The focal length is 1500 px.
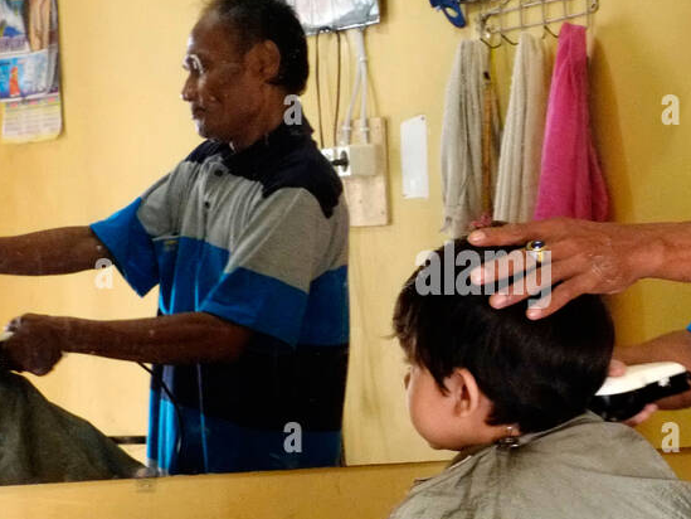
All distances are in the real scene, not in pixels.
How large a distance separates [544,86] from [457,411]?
124cm

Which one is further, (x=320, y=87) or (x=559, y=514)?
(x=320, y=87)

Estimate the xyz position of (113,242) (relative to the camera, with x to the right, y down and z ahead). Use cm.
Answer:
(-37, -3, 245)

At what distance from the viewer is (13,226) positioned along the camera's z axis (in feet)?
7.88

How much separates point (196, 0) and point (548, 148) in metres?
0.66

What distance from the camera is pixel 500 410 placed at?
60.8 inches

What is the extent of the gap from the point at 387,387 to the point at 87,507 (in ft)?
1.70

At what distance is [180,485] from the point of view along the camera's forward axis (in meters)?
2.45

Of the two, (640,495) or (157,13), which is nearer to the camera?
(640,495)

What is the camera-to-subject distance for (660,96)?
273 cm

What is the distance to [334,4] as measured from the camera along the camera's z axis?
2.54 meters

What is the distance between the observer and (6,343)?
7.86 ft

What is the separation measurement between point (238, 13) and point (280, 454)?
725 mm

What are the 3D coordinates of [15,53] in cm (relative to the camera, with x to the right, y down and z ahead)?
(-51, -32, 241)

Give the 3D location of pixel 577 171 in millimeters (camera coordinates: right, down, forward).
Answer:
(412, -156, 2658)

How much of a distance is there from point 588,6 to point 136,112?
829 mm

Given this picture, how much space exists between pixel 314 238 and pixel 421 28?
0.41m

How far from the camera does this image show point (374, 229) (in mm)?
2541

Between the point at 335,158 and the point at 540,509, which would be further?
the point at 335,158

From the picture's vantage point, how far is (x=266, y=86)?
2500mm

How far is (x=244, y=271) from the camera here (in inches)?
97.1
